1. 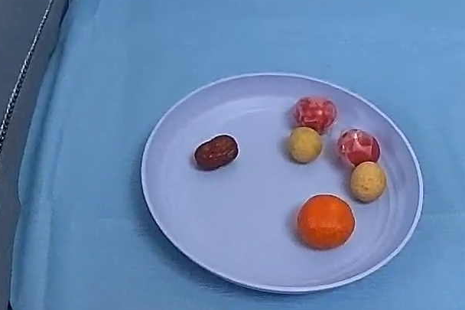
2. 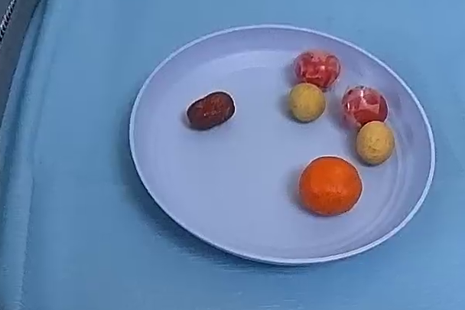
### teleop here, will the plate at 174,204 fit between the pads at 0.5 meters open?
yes

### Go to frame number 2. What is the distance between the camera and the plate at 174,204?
0.345 meters

